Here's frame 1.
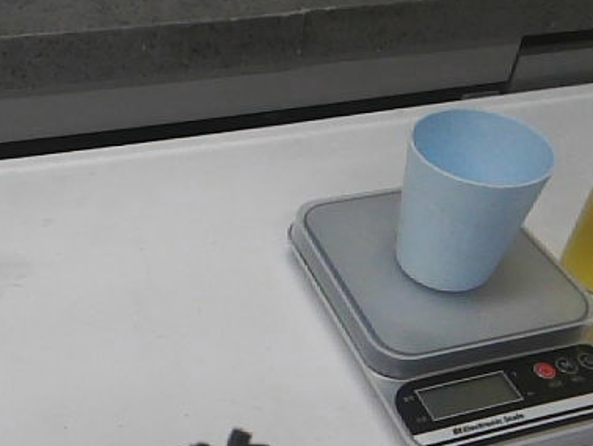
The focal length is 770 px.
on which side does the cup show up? right
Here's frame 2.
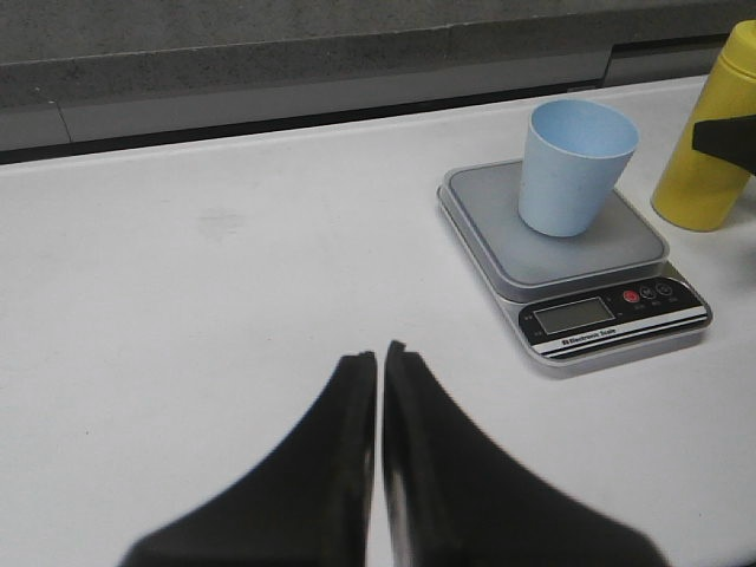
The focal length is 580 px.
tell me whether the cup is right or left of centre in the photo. right
